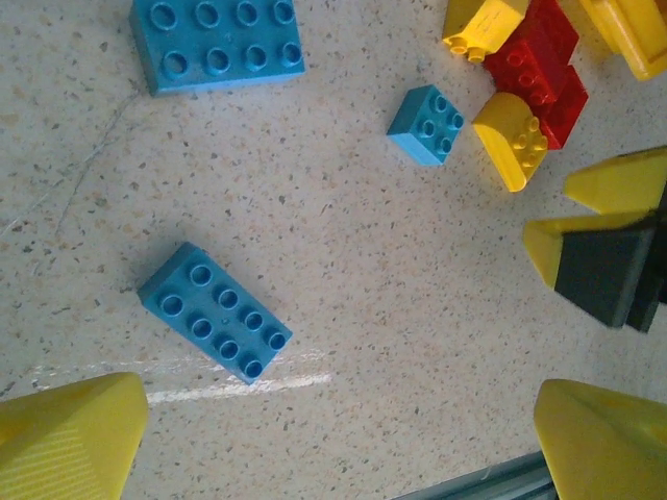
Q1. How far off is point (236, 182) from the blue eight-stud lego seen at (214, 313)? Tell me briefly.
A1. About 61 mm, straight-line.

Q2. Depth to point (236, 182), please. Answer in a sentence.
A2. That's 190 mm.

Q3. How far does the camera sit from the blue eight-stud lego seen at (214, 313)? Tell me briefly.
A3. 174 mm from the camera.

